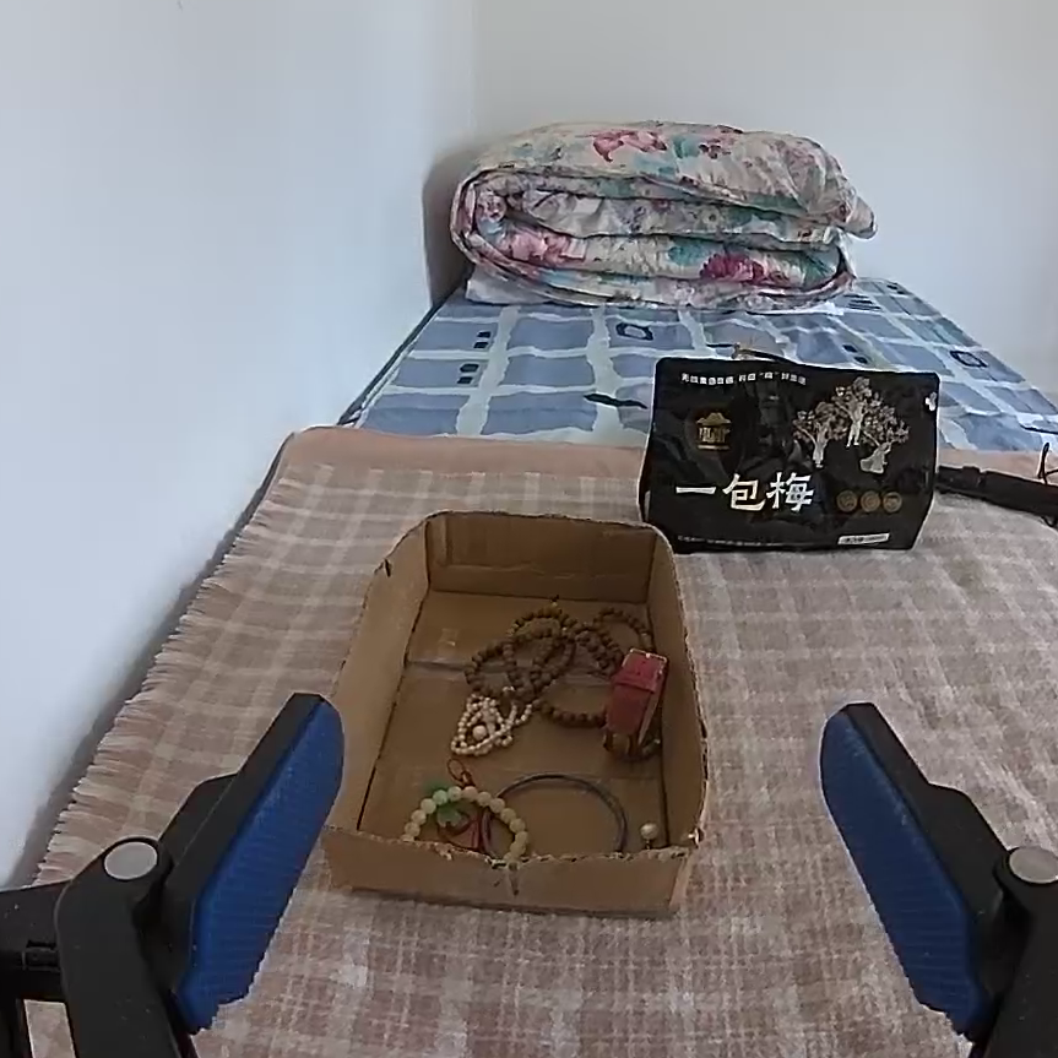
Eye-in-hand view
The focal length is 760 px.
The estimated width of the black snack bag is 14.9 cm.
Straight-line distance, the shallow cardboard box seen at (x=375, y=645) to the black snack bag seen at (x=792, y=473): 33.7 cm.
